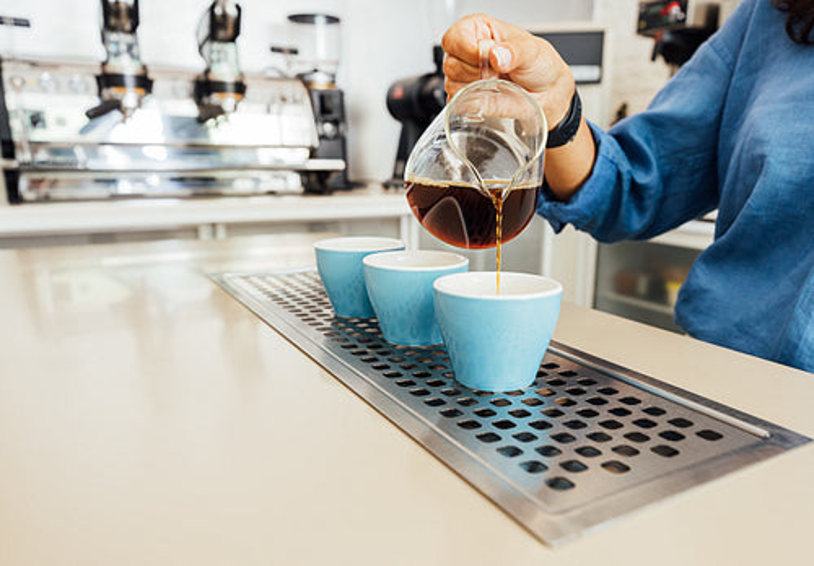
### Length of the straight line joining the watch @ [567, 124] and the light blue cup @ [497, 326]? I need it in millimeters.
Just about 330 millimeters.

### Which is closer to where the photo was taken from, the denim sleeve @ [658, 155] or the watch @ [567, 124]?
Should be the watch.

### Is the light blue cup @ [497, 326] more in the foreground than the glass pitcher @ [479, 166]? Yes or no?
yes

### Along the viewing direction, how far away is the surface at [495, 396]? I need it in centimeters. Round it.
Around 62 centimeters.

